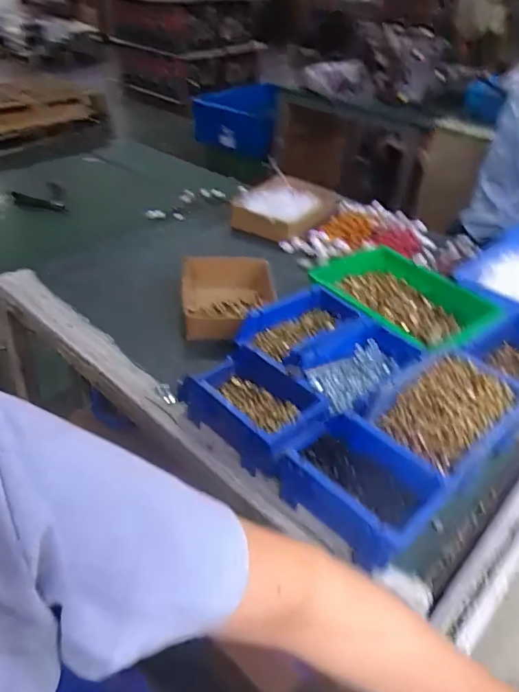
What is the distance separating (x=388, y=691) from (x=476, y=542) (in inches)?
9.09

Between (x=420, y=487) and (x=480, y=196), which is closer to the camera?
(x=420, y=487)

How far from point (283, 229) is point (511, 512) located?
2.133 feet

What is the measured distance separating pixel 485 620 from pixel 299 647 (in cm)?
24.1

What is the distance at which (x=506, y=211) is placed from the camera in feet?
4.21

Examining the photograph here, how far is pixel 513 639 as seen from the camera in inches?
18.50

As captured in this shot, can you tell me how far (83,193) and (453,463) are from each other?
4.265 ft

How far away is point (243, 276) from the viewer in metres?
0.87

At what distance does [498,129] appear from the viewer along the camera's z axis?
47.22 inches

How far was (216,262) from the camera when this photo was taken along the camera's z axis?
871mm

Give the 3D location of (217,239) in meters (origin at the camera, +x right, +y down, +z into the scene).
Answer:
(-0.086, -0.216, 1.047)

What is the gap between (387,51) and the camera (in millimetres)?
1919

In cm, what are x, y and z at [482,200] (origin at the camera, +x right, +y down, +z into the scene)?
(58.0, -37.7, 133.3)

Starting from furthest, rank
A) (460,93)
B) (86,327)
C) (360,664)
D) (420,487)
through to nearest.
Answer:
(460,93) → (86,327) → (420,487) → (360,664)

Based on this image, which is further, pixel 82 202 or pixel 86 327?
pixel 82 202

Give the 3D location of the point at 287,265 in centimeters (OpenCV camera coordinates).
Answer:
(5.4, -15.2, 96.5)

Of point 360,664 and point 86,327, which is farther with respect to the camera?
point 86,327

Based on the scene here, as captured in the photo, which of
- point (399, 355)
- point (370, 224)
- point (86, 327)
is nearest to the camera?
point (399, 355)

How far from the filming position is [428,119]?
195.7cm

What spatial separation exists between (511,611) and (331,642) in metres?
0.25

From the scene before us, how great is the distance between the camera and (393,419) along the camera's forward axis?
0.58 meters

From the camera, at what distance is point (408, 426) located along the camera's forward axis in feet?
1.87

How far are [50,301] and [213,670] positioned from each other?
2.022ft
